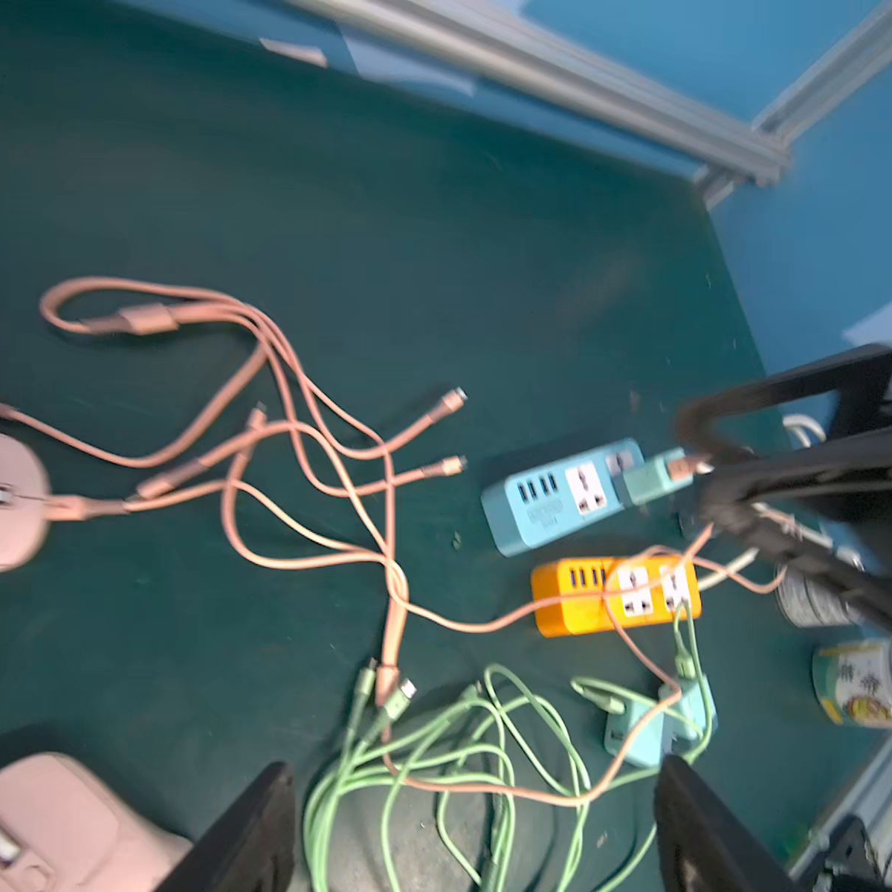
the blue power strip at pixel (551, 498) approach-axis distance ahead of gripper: 258 millimeters.
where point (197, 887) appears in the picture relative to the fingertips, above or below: Below.
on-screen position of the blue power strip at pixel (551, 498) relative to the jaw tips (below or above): Above.
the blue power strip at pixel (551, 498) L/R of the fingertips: Right.
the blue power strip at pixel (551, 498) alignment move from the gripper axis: Right by 56 millimeters, then down by 86 millimeters.
